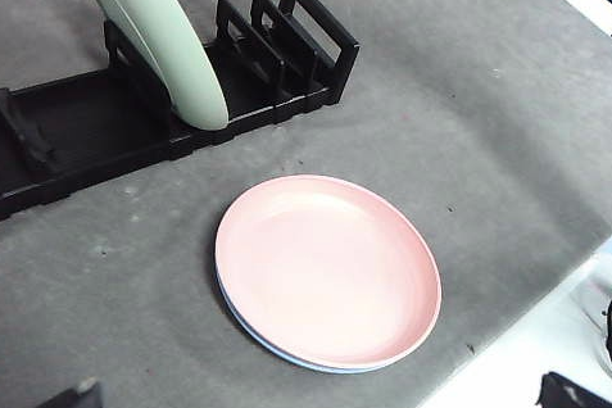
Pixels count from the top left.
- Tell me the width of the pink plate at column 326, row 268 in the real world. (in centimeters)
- 20 cm
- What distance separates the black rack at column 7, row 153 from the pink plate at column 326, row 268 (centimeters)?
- 29 cm
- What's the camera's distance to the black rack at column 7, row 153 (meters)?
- 0.50 m
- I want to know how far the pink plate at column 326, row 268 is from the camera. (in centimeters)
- 53 cm
